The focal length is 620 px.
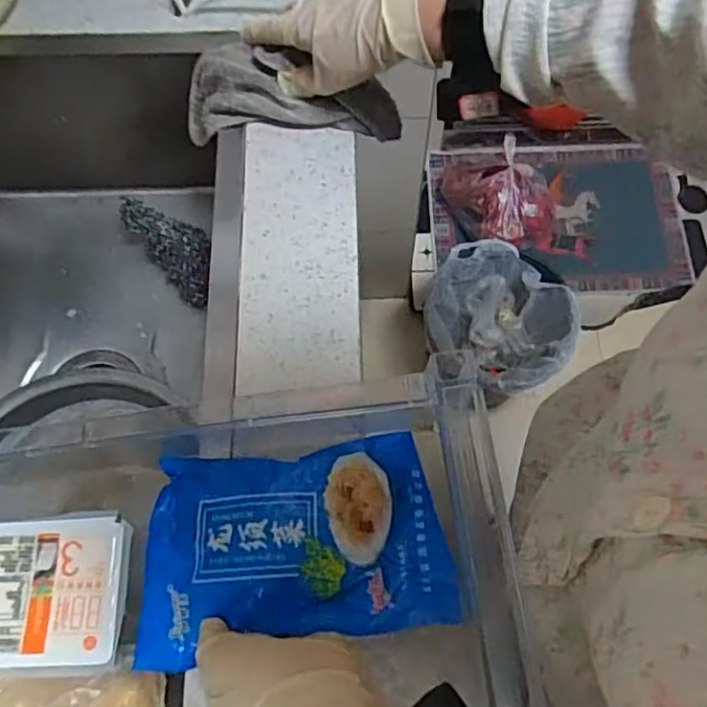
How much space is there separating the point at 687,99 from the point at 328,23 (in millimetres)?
262

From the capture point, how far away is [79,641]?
1.271 feet

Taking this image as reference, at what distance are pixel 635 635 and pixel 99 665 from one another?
1.021 feet

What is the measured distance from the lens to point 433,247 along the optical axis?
154.1 cm

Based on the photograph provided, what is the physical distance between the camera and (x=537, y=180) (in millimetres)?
1390

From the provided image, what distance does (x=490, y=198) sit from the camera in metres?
1.37

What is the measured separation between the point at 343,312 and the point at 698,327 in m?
0.30

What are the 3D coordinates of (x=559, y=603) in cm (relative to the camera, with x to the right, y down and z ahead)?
(11.2, 13.4, 33.4)

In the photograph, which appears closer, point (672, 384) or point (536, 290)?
point (672, 384)

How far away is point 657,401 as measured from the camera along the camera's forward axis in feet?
0.78

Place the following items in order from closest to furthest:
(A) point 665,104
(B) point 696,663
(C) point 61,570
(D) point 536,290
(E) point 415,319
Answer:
1. (B) point 696,663
2. (A) point 665,104
3. (C) point 61,570
4. (D) point 536,290
5. (E) point 415,319

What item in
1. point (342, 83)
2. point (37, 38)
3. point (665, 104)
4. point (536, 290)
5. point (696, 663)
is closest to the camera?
point (696, 663)

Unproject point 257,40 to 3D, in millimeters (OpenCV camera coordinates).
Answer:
(-82, -272, 537)

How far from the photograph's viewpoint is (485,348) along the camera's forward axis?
1.28m

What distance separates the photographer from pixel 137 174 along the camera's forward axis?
79.4 cm

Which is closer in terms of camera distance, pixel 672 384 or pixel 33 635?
pixel 672 384

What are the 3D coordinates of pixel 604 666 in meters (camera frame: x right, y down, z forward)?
(0.097, 0.120, 0.238)

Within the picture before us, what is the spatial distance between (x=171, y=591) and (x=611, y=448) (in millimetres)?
285

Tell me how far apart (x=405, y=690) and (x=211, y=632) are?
4.62 inches

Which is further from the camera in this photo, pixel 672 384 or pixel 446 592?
pixel 446 592

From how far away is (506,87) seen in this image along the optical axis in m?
0.41

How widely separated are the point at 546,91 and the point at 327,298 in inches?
8.74

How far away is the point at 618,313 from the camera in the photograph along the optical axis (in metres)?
1.44
